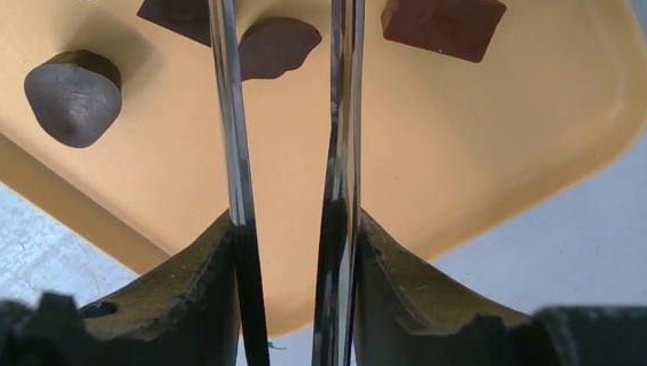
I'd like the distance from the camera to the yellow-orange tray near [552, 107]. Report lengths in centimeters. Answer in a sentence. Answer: That's 20.0 centimeters.
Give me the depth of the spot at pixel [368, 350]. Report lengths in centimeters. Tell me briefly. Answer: Approximately 9.2 centimeters.
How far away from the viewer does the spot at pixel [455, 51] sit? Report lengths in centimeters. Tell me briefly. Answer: About 16.6 centimeters.
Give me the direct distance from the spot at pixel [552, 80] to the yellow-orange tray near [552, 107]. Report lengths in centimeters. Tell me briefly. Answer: Around 1.2 centimeters, point to point.
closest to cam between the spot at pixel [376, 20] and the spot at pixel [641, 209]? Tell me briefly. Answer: Looks like the spot at pixel [376, 20].
